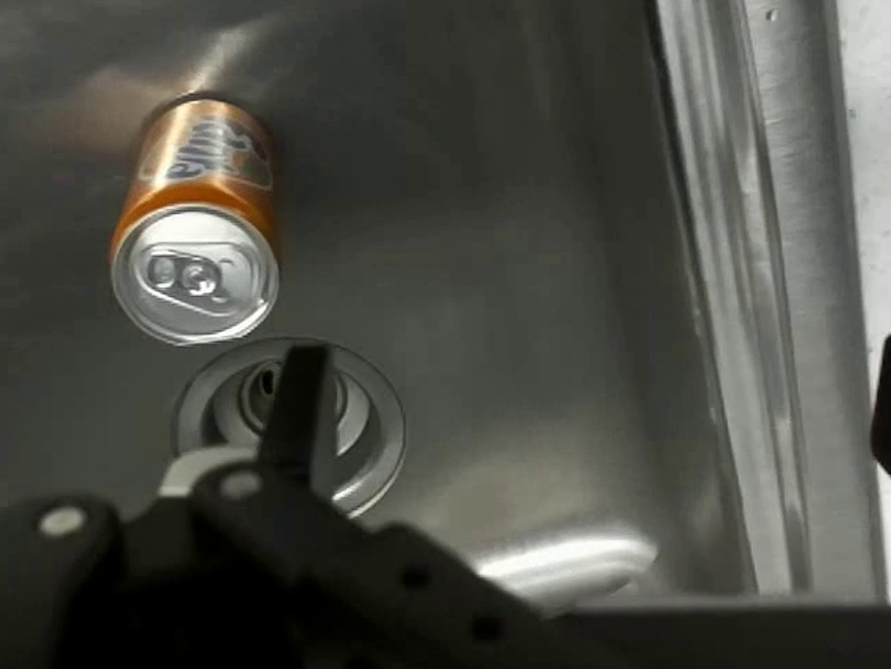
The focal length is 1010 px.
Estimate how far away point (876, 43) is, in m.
0.299
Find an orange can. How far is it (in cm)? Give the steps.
Position in the image: (194, 256)
Endpoints: (118, 225), (274, 217)
Span in the image = sqrt((274 - 118)^2 + (225 - 217)^2) = 156 px
Actual span: about 5.1 cm
Depth = focal length * actual span / span in the image = 1010 * 5.1 / 156 = 33.0 cm
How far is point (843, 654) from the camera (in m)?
0.087
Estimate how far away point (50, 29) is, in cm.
39.4
